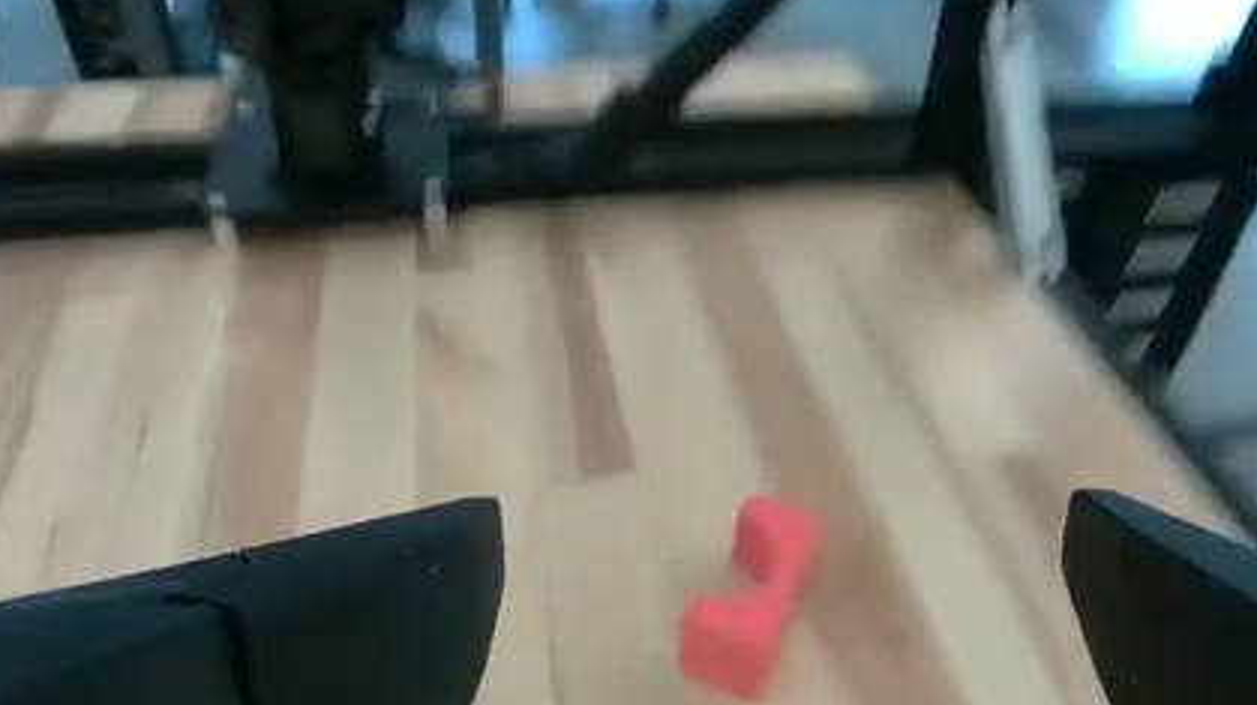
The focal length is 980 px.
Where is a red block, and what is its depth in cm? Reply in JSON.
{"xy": [748, 604], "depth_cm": 31.6}
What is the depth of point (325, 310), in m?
0.468
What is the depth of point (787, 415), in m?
0.430
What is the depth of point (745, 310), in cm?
48.8
